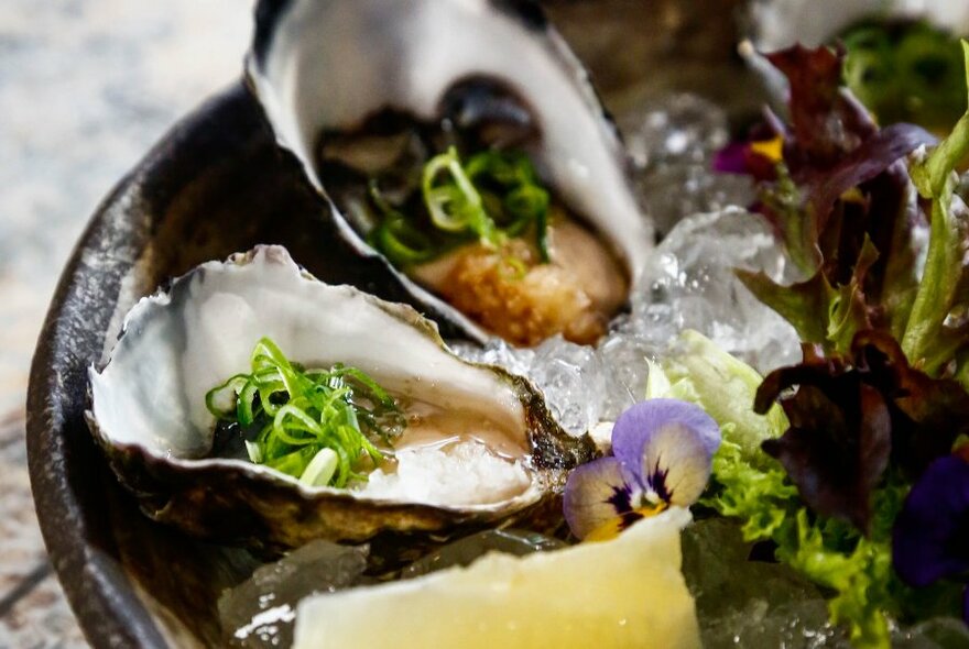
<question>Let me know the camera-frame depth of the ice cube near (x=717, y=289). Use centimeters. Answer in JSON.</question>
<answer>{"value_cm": 28.7}</answer>
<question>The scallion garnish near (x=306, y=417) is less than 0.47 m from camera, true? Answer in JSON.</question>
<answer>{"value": true}</answer>
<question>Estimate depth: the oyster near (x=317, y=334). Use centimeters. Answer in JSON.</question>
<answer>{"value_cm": 25.4}</answer>
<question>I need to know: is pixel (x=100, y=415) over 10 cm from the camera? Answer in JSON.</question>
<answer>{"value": true}</answer>
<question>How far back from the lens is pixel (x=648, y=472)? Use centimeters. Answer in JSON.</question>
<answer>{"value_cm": 22.7}</answer>
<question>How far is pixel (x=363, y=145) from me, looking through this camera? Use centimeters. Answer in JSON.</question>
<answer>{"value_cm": 30.6}</answer>
